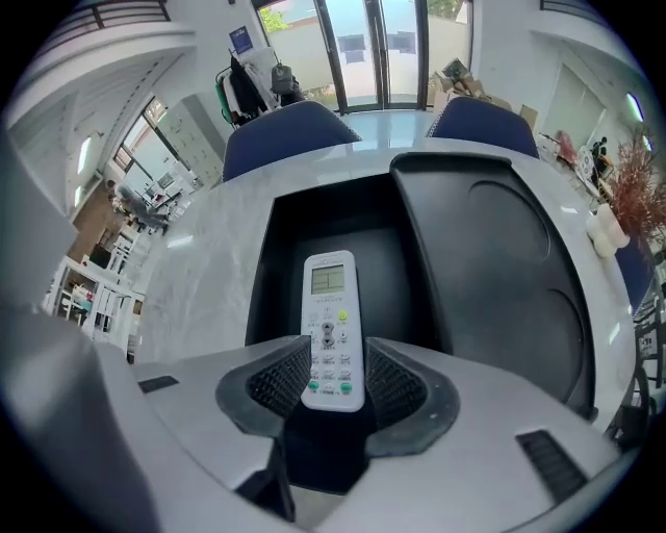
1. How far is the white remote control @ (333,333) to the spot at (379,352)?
about 3.8 cm
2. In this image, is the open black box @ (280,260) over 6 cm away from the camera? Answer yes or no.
yes
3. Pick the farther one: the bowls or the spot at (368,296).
no bowls visible
